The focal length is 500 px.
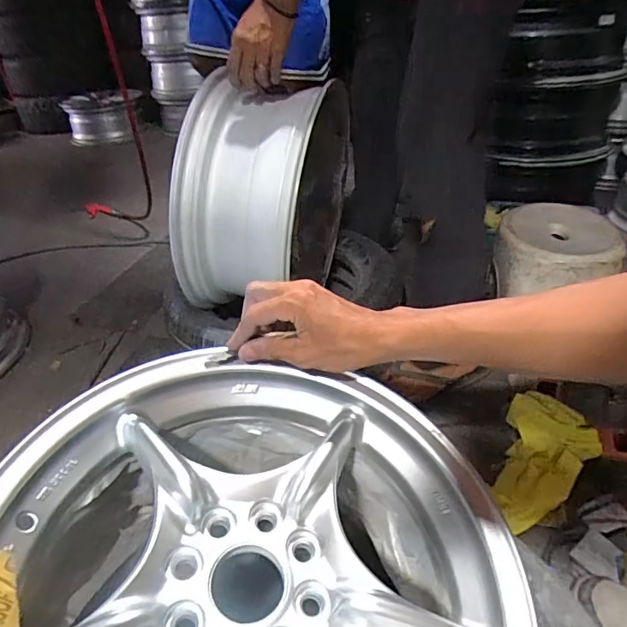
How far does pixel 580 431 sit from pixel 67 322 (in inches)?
45.16

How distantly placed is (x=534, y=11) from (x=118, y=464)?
4.097 feet

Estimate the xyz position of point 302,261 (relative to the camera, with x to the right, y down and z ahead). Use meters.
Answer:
(-0.024, -0.116, 1.120)

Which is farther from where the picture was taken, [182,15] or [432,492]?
[182,15]

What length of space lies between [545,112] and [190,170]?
95.0 centimetres

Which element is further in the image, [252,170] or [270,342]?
[252,170]

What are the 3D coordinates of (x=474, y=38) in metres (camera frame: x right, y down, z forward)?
(0.365, -0.625, 1.132)

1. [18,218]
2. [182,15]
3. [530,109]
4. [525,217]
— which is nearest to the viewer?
[525,217]

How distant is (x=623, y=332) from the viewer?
1.137ft

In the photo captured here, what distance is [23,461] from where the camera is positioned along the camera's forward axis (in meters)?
0.391

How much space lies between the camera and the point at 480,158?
1356mm

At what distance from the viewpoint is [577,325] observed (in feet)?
1.178

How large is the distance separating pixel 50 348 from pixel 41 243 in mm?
596

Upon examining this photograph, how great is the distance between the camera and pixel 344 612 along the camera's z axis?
0.351m

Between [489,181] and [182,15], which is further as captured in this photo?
[182,15]

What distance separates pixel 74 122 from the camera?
2.354 m

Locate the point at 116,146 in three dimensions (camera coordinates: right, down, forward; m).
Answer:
(-0.975, -0.831, 2.473)

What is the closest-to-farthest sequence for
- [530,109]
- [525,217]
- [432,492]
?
[432,492] → [525,217] → [530,109]

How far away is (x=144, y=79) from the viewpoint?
233.3cm

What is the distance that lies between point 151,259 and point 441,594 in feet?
3.820

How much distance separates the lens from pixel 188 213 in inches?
33.82

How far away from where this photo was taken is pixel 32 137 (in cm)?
234.8

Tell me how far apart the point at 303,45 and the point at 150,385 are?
4.190 feet
